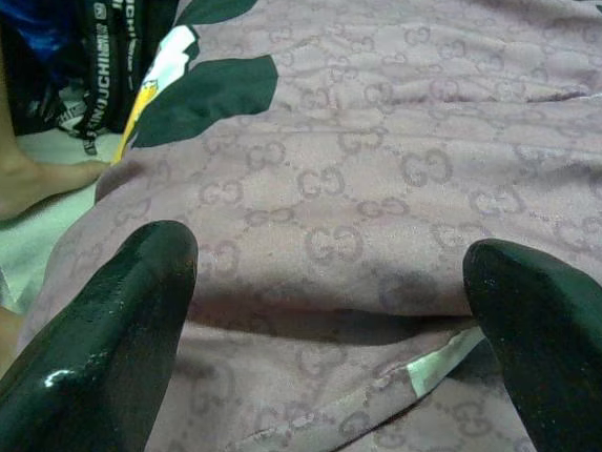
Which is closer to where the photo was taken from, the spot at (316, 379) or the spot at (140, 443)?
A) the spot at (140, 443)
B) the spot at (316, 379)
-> A)
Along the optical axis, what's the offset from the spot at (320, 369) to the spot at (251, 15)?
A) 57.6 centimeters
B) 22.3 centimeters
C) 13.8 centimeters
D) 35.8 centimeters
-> B)
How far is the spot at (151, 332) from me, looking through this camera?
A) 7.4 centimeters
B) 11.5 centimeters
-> A)
